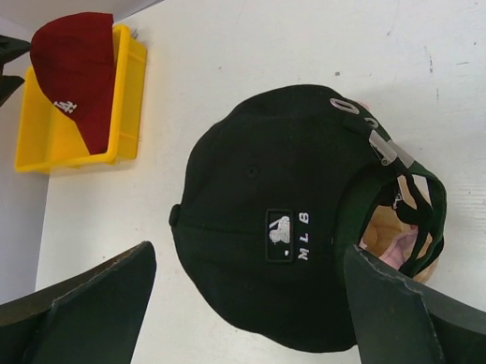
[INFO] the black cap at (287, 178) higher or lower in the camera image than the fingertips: higher
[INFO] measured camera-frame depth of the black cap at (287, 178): 208mm
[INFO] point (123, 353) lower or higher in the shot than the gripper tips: lower
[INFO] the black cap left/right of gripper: right
